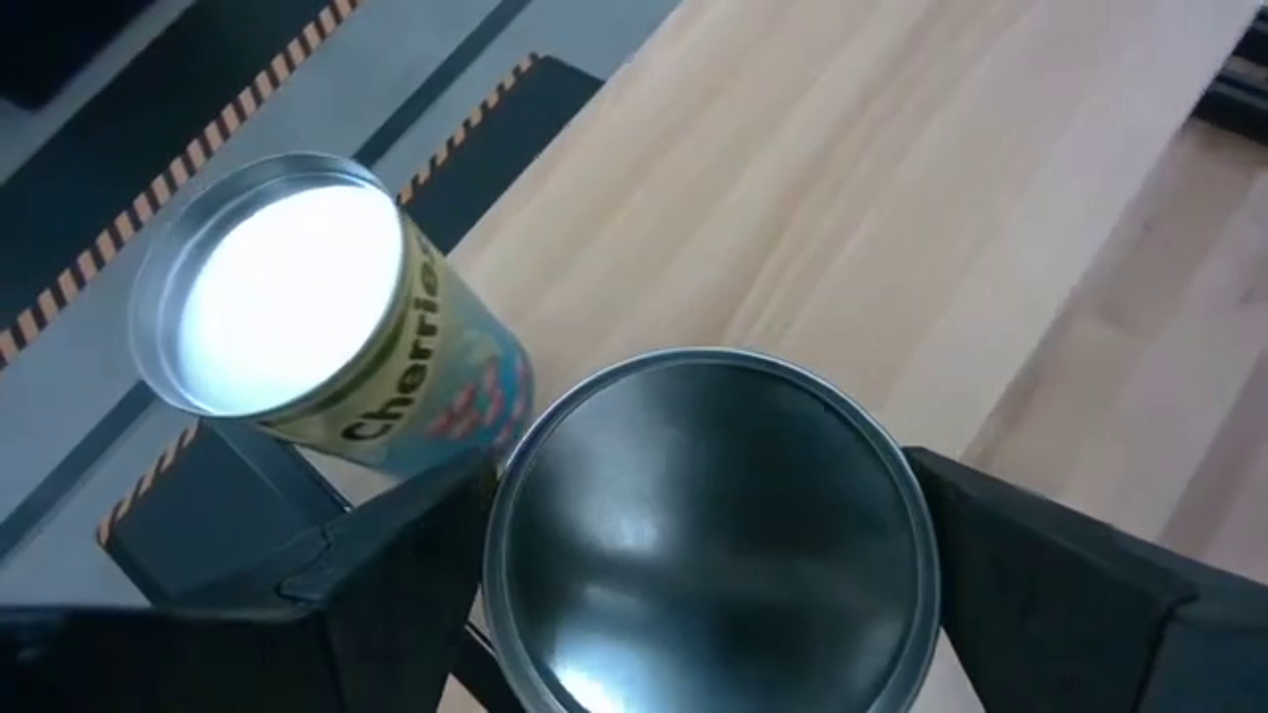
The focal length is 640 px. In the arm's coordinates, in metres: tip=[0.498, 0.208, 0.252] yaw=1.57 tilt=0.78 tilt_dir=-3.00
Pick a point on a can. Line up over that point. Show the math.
Can: at (708, 533)
Spot straight below the gripper: (698, 474)
Error right in the image ≈ 0.001 m
Error up in the image ≈ -0.011 m
Image right, in the arm's axes = (cos(yaw), sin(yaw)) = (cos(1.57), sin(1.57)) = (0.001, 1.000)
Image up, in the arm's axes = (-sin(yaw), cos(yaw)) = (-1.000, 0.001)
Move = error right · image right + error up · image up = 0.001 · (0.001, 1.000) + (-0.011) · (-1.000, 0.001) = (0.011, 0.001) m
Target = tip + move = (0.498, 0.208) + (0.011, 0.001) = (0.509, 0.209) m
Distance to move = √(0.011² + 0.001²) = 0.011 m
Already lined up (within 0.02 m)? 0.011 < 0.02, so yes
